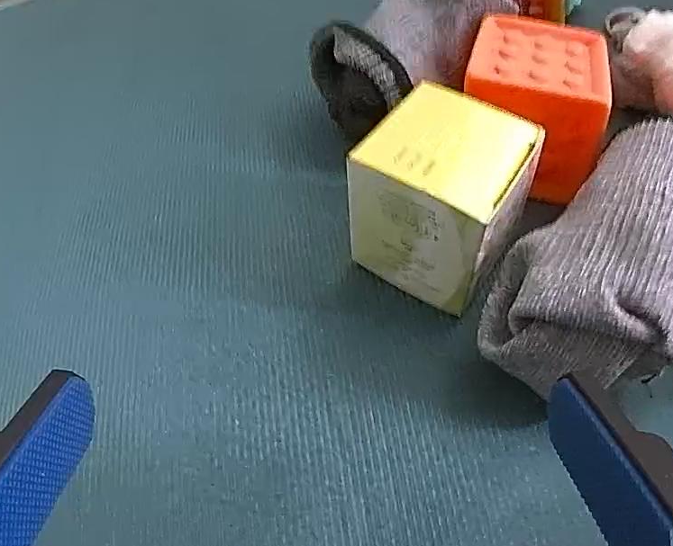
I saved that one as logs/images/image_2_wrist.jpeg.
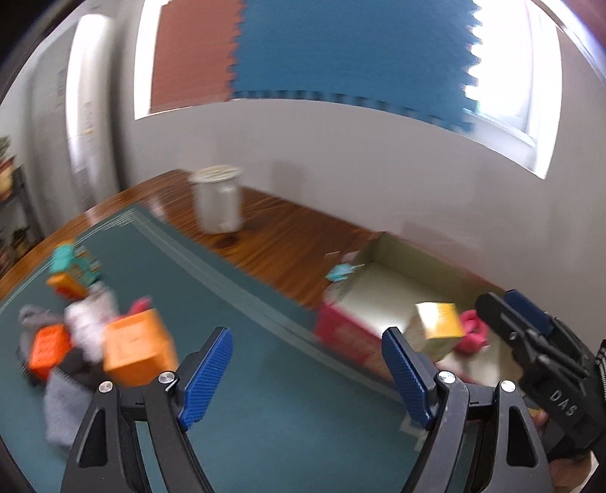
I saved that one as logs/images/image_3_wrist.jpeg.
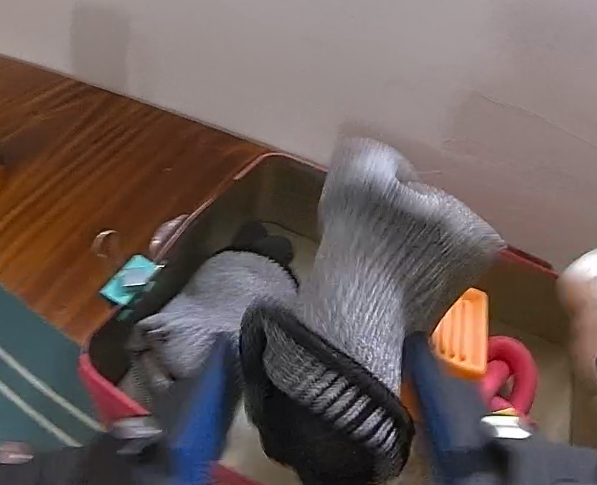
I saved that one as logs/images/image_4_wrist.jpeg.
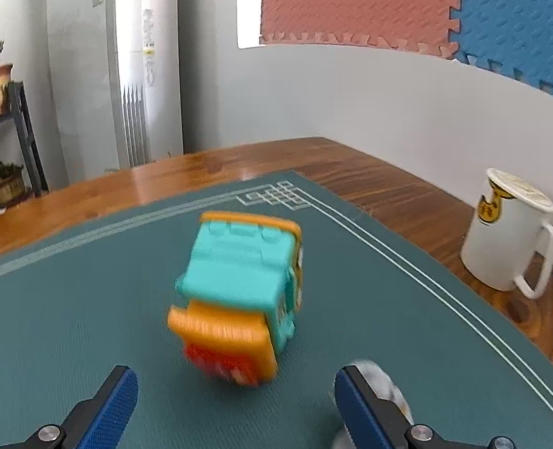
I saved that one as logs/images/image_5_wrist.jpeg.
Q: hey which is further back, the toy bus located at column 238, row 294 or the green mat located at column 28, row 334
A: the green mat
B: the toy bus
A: A
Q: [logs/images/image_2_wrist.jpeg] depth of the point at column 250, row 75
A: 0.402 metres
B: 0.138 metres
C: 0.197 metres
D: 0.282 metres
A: D
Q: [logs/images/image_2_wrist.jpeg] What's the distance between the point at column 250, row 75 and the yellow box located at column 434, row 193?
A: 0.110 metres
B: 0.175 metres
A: B
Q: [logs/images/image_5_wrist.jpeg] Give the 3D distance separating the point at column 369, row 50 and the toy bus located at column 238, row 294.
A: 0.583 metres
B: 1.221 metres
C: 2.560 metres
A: A
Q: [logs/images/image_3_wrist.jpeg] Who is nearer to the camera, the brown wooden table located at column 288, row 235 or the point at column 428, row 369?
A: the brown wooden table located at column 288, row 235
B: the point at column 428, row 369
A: B
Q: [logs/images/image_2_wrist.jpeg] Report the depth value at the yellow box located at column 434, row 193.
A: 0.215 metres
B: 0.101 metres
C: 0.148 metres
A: C
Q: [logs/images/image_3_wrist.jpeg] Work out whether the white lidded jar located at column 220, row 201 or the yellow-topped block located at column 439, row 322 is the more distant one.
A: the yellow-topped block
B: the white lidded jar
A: B
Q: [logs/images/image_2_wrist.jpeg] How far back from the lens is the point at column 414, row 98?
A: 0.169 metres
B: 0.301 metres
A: A
